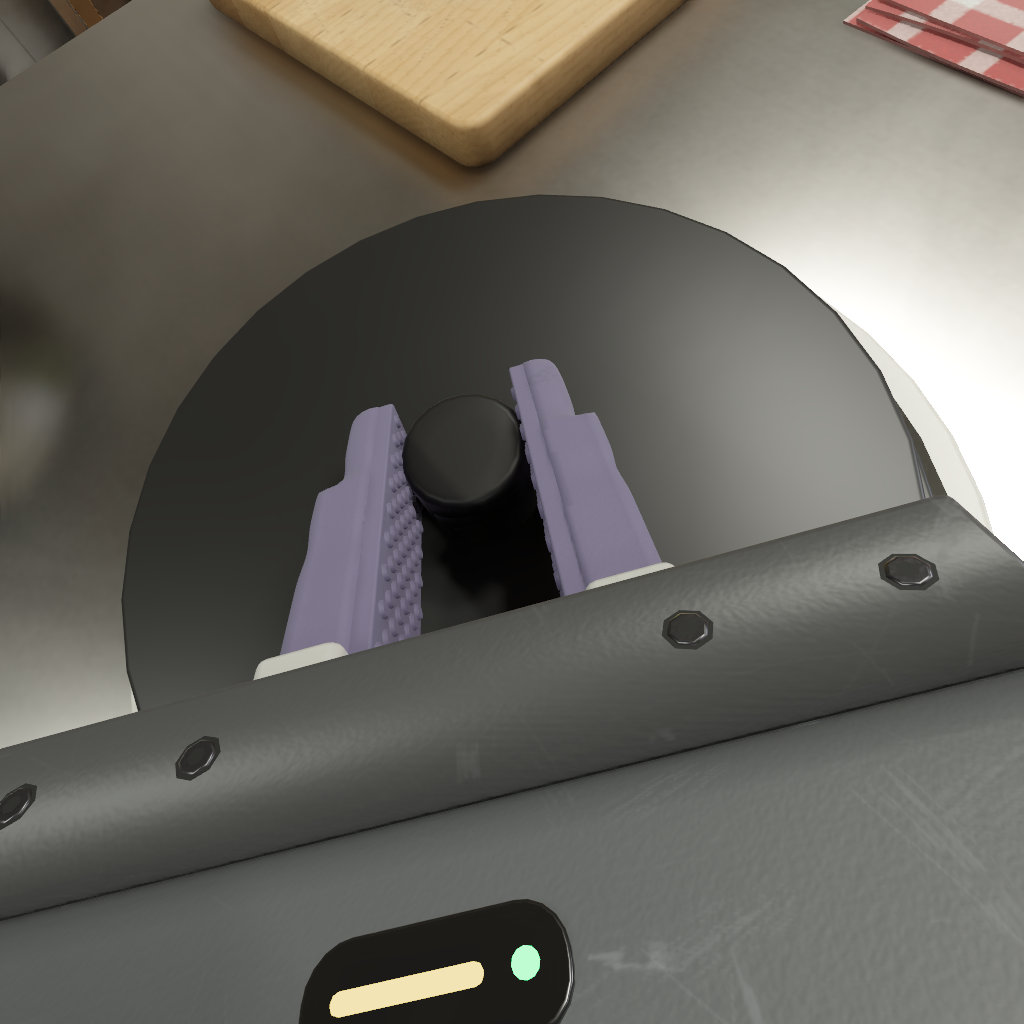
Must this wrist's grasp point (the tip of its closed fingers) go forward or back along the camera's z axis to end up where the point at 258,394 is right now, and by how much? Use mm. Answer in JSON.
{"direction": "forward", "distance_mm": 28}

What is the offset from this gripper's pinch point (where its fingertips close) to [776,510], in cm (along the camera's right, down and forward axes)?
(7.0, 2.1, -1.1)

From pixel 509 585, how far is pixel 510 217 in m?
0.113

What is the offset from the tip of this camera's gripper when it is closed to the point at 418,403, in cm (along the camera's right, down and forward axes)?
(-1.3, -0.7, 1.7)

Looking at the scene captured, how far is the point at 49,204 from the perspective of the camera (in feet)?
1.089

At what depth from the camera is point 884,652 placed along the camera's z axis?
2.09 inches

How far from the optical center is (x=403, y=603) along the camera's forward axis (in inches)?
4.24

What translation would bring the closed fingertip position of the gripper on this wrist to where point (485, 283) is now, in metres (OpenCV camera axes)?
(0.004, -0.043, 0.029)

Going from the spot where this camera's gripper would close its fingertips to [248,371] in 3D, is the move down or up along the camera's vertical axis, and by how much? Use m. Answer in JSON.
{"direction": "up", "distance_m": 0.019}

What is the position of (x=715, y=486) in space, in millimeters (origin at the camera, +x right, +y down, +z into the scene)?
(46, -6, 144)

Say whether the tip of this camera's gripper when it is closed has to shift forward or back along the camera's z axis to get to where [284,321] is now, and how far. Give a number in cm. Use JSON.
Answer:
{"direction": "forward", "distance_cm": 3.7}

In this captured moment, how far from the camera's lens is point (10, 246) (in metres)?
0.324

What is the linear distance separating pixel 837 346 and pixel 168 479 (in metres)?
0.176

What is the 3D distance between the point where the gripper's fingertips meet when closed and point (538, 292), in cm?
4.9

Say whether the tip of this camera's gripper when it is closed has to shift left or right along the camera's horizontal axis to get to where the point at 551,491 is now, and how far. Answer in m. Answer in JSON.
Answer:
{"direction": "right", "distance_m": 0.018}

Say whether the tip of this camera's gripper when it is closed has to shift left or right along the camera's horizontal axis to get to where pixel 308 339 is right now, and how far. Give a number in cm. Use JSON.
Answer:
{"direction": "left", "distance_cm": 4.7}

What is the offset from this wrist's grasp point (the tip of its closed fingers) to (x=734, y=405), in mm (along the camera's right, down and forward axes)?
(65, -4, 0)

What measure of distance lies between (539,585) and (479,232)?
110 mm

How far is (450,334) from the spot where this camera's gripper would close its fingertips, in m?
0.037

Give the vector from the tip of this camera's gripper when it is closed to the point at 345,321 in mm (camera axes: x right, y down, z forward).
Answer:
(-37, -33, 33)
